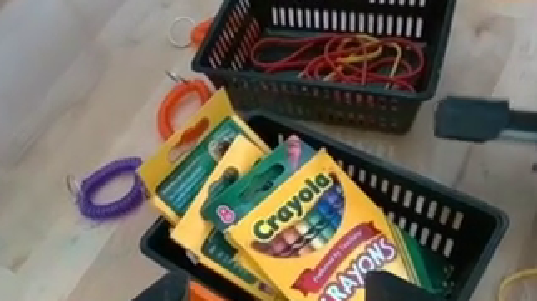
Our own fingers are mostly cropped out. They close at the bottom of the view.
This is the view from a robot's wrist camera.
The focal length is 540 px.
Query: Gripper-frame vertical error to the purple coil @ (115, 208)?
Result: down by 7.9 centimeters
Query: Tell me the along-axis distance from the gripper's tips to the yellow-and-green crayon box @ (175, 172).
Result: approx. 18.0 centimeters
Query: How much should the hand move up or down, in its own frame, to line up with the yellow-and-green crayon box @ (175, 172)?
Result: down by 3.2 centimeters
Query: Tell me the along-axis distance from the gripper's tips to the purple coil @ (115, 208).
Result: approx. 24.5 centimeters
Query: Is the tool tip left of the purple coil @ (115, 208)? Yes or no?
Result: no
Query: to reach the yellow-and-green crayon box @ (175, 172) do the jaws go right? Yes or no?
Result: no
